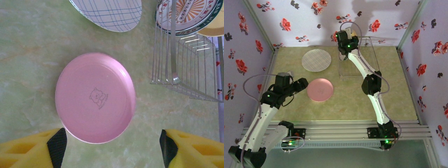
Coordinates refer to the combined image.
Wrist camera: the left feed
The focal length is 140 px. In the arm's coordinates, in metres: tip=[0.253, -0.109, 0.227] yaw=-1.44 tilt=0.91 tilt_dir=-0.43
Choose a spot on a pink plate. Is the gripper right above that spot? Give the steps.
Pink plate: at (95, 98)
Where the gripper would land: (52, 118)
Gap right in the image ≈ 0.090 m
Gap up in the image ≈ 0.045 m
Image right, in the arm's axes = (cos(yaw), sin(yaw)) = (cos(-1.44), sin(-1.44)) = (0.130, -0.991)
Image up, in the arm's axes = (-sin(yaw), cos(yaw)) = (0.991, 0.130)
Move = gap right * image right + gap up * image up = 0.090 * (0.130, -0.991) + 0.045 * (0.991, 0.130) = (0.056, -0.083) m
Goal = tip + move = (0.253, -0.109) + (0.056, -0.083) = (0.309, -0.192) m
Length of the move = sqrt(0.056^2 + (-0.083)^2) = 0.100 m
Lined up (within 0.02 m)? 0.100 >= 0.02, so no
